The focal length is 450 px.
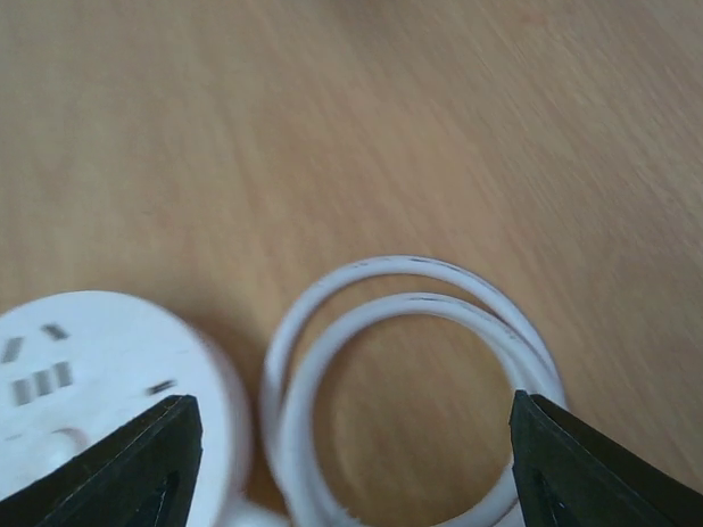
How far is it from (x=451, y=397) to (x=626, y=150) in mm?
134

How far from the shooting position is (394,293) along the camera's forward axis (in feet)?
0.572

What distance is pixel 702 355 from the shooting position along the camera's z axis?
0.165 meters

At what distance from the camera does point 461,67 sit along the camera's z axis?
0.212m

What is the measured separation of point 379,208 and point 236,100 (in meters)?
0.086

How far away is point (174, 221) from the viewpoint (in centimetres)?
18.6

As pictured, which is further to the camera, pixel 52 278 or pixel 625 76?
pixel 625 76

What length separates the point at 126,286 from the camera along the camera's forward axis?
0.177 metres

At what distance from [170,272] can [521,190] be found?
5.87 inches

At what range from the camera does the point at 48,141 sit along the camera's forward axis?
7.89 inches

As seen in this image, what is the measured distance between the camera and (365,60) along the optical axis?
214mm

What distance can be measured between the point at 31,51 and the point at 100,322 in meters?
0.165

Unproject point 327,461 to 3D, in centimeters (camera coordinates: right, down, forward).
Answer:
(-0.8, 6.8, 15.5)

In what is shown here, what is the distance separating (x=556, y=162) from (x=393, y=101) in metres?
0.078

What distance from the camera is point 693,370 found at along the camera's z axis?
16.3 cm

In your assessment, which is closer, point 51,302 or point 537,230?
point 51,302

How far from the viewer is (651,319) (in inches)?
6.68

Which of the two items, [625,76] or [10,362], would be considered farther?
[625,76]

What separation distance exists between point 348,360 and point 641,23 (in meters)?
0.220

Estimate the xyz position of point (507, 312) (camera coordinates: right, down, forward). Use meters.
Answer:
(0.058, 0.018, 0.166)

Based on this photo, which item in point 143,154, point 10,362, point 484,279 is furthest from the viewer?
point 143,154

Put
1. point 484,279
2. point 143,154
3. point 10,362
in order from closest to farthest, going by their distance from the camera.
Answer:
point 10,362 < point 484,279 < point 143,154

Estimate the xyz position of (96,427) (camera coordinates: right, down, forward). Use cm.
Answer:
(-7.6, 4.9, 13.2)
